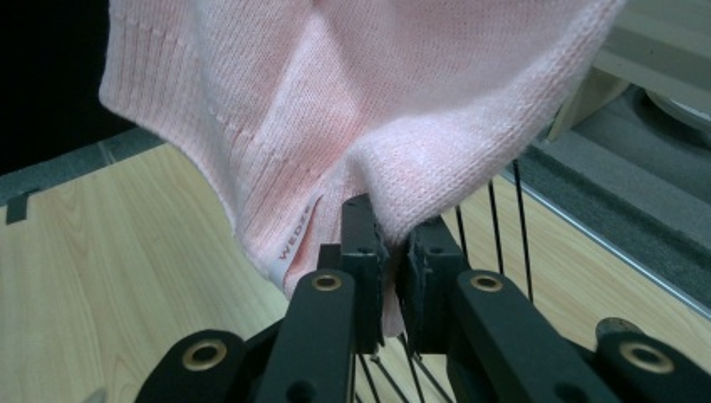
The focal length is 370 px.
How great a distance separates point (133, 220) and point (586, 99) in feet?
5.048

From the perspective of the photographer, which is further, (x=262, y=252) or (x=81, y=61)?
(x=81, y=61)

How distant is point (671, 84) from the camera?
104.6cm

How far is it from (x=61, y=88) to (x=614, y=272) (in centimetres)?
153.8

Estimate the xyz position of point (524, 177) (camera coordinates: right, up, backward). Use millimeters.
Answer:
(607, 90, -1295)

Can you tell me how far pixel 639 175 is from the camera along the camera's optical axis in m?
1.290

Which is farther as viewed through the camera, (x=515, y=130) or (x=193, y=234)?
(x=193, y=234)

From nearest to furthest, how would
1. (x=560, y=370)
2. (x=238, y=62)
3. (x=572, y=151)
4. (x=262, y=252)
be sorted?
(x=560, y=370) → (x=238, y=62) → (x=262, y=252) → (x=572, y=151)

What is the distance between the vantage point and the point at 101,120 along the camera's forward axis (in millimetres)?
1333

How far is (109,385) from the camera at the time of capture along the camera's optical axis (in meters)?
0.317

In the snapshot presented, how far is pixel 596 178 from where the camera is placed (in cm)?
128.3

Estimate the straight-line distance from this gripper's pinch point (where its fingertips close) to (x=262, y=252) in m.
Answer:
0.051

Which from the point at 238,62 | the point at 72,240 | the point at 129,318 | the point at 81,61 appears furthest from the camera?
the point at 81,61

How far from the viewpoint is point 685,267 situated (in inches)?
41.17

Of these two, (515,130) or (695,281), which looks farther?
(695,281)

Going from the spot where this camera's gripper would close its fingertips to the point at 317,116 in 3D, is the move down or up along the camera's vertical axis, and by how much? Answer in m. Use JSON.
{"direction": "up", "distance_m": 0.036}

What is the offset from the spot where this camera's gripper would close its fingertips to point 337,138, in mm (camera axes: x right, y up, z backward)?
(-14, 29, -7)

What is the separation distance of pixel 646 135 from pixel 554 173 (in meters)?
0.488

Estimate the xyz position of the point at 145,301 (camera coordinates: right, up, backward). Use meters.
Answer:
(-0.213, -0.101, -0.369)

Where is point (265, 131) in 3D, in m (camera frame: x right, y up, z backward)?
(-0.030, 0.024, -0.124)

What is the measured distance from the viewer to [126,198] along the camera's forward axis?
0.460 metres

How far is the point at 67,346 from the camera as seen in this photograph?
0.340 m

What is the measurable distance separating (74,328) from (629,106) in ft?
6.453

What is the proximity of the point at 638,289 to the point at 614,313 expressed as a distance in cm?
4.5

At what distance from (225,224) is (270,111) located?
13.38 inches

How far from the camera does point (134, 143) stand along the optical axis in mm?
1455

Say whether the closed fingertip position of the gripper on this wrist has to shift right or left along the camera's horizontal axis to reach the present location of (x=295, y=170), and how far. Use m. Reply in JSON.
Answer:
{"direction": "left", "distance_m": 0.029}
